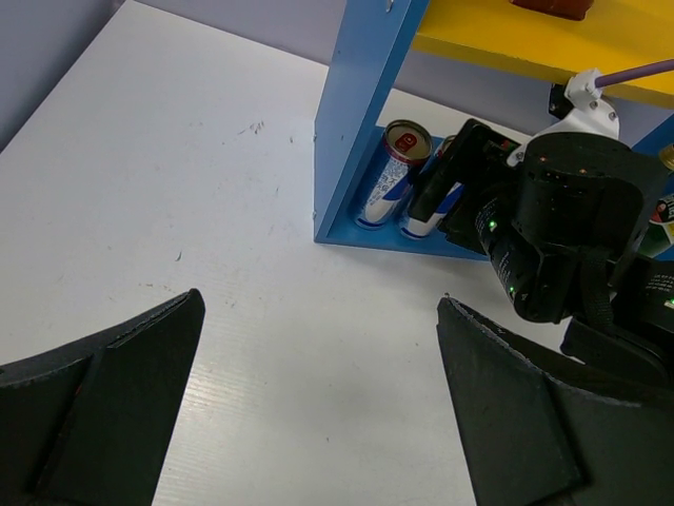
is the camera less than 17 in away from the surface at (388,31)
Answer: Yep
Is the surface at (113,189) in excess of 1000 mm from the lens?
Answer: Nope
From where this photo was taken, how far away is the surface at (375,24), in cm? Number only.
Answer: 31.2
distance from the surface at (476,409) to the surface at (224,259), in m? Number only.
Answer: 0.381
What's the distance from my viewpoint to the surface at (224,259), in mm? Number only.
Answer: 453
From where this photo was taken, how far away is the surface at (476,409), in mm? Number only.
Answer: 108
